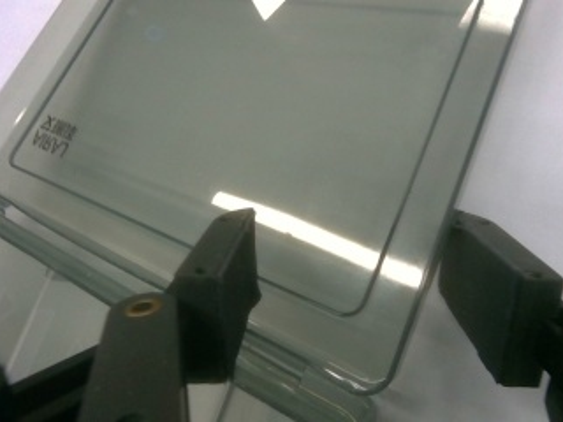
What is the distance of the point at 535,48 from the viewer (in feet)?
0.37

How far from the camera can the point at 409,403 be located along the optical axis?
0.337 feet

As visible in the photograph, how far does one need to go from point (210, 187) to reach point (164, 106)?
5.4cm

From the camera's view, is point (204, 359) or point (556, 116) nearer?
point (204, 359)

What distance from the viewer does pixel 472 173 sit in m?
0.11

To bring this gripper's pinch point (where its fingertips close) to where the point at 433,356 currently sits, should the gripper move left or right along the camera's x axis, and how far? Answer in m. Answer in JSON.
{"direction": "right", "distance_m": 0.024}

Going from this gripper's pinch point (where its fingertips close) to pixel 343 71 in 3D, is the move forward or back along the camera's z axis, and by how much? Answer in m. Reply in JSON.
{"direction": "forward", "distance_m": 0.028}

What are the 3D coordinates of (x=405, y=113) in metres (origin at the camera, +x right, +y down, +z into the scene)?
(0.042, -0.033, 0.124)

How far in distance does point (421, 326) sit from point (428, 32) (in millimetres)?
100

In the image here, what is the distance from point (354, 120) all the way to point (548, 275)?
8.4cm

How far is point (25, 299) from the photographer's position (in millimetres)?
184

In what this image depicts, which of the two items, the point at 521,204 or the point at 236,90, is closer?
the point at 521,204

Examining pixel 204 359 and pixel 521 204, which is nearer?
pixel 204 359

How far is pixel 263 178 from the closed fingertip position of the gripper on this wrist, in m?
0.04

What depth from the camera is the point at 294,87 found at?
14.6 centimetres

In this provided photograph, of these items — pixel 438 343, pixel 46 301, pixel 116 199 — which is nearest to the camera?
pixel 438 343

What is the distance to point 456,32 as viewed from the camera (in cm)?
12.5

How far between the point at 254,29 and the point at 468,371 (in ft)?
0.49

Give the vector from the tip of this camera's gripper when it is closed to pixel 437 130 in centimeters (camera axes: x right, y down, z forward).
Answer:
(2.9, -3.1, 0.1)

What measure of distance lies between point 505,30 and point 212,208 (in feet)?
0.37

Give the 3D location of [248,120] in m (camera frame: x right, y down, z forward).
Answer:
(-0.012, -0.035, 0.150)

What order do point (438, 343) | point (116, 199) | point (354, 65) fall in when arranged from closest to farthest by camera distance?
point (438, 343) < point (354, 65) < point (116, 199)

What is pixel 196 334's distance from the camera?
0.232 ft

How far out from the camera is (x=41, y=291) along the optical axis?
0.18m

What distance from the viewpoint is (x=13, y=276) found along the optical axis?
0.627 ft

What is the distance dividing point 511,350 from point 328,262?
1.87 inches

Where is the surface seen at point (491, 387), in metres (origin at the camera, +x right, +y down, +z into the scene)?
(0.056, 0.047, 0.097)
